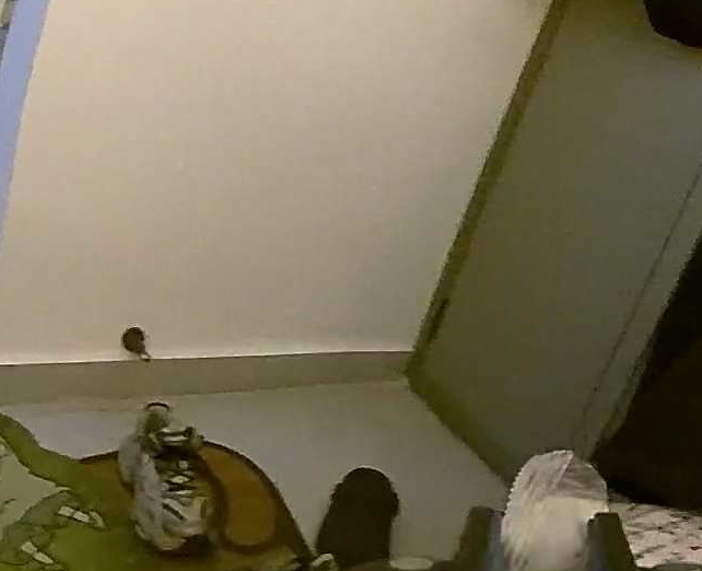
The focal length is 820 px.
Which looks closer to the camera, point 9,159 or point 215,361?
point 9,159

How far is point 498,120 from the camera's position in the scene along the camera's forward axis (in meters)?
1.60

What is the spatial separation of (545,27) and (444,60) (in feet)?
0.78

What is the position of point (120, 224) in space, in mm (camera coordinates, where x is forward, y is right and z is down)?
(1292, -379, -100)

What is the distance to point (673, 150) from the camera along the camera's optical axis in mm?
1291

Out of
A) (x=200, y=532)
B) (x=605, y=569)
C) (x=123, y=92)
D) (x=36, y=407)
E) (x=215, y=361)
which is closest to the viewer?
(x=605, y=569)

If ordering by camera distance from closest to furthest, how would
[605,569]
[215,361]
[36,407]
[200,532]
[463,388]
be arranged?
1. [605,569]
2. [200,532]
3. [36,407]
4. [215,361]
5. [463,388]

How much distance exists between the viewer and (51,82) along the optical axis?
112.3cm

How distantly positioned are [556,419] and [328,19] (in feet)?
2.71

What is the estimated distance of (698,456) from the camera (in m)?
0.67

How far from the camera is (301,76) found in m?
1.34

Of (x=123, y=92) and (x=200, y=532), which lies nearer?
(x=200, y=532)

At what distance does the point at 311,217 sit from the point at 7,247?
1.814 feet

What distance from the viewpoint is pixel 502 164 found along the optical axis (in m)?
1.62

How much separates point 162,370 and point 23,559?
48.9cm

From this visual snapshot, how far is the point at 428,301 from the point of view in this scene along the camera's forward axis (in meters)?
1.74

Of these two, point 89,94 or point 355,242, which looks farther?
point 355,242

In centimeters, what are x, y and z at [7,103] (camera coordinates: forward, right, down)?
(118.3, -55.4, -28.4)

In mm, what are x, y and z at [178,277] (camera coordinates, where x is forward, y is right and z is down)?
(1394, -301, -16)

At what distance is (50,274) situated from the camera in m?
1.26

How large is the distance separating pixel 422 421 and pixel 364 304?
0.877 feet

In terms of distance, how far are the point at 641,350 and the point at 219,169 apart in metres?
0.78

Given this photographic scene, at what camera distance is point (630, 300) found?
134.8cm
